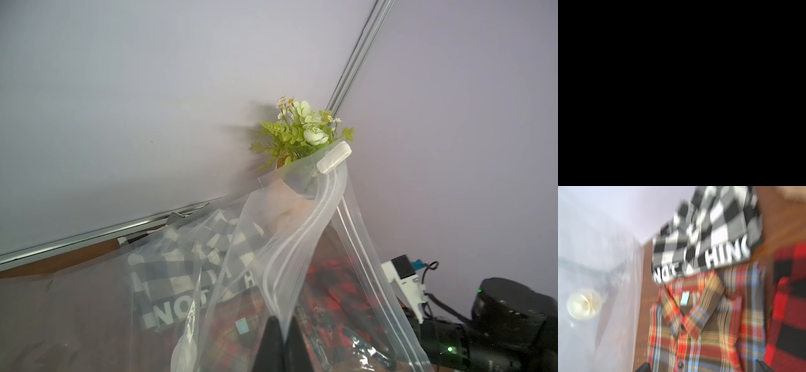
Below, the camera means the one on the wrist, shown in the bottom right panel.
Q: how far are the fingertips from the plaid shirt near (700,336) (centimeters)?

17.9

